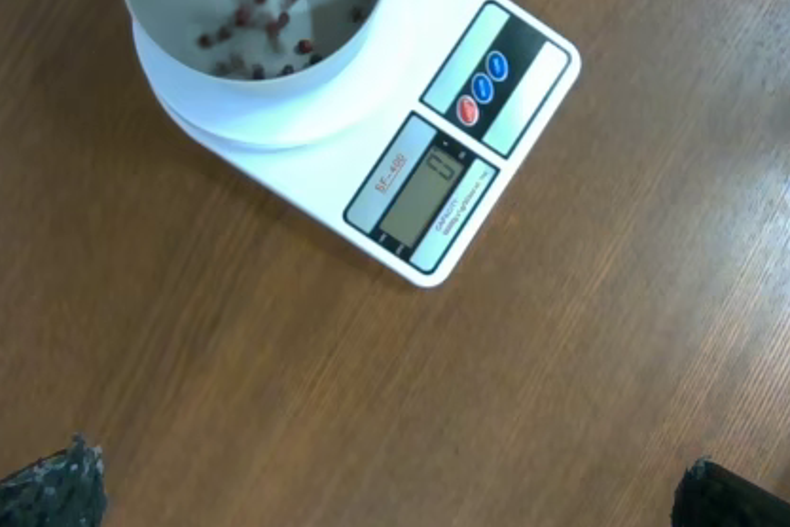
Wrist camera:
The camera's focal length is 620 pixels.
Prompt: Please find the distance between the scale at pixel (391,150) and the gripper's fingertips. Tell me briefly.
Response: approx 24.3cm

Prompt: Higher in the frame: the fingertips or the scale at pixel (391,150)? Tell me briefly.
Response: In the frame, the scale at pixel (391,150) appears higher than the fingertips.

